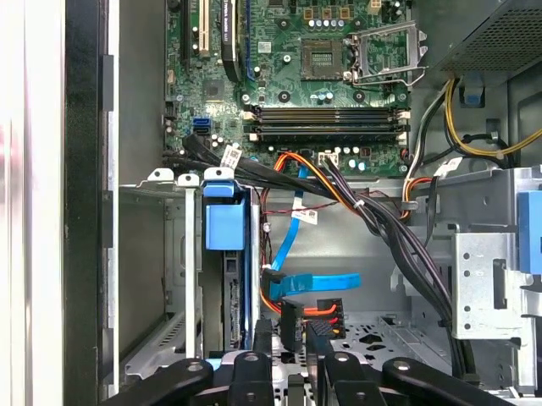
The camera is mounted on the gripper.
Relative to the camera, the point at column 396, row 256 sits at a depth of 23.7 centimeters.
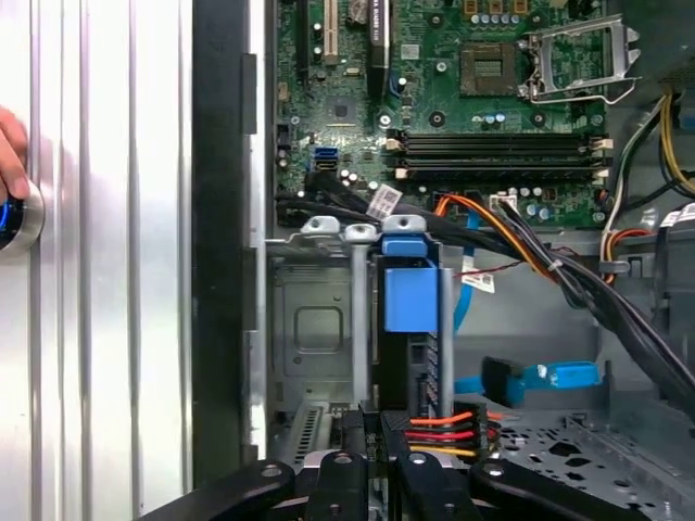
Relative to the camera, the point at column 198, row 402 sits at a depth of 15.9 centimeters.
